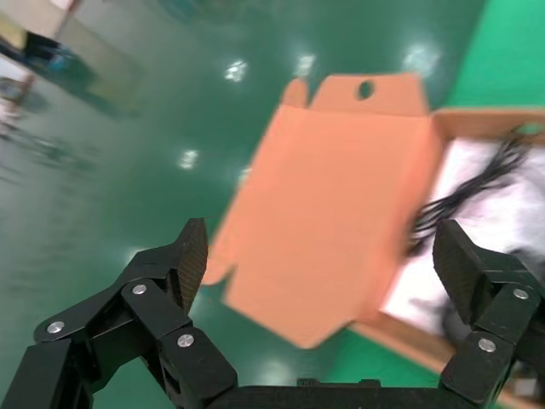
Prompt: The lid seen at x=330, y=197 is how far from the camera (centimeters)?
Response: 41.7 cm

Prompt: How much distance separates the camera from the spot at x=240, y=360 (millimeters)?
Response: 417 mm

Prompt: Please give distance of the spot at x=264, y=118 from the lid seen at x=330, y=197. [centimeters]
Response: 21.4 cm

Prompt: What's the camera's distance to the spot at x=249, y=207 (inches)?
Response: 19.2 in

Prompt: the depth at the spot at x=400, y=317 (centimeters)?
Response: 34.5 cm

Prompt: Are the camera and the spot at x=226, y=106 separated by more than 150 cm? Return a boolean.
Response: false

